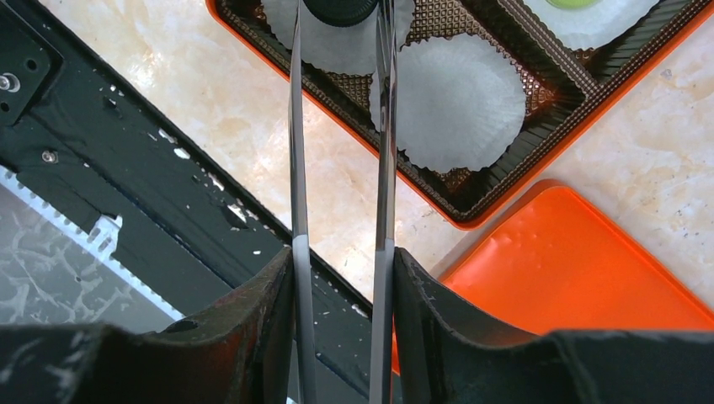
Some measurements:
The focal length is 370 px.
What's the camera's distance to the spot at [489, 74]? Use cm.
around 22.1 centimetres
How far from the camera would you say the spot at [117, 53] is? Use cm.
around 25.3 centimetres
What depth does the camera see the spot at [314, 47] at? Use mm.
around 234 millimetres
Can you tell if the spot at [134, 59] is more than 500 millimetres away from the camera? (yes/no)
no
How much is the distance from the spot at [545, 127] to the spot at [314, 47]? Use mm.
around 153 millimetres
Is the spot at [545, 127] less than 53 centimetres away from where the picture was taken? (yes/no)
yes
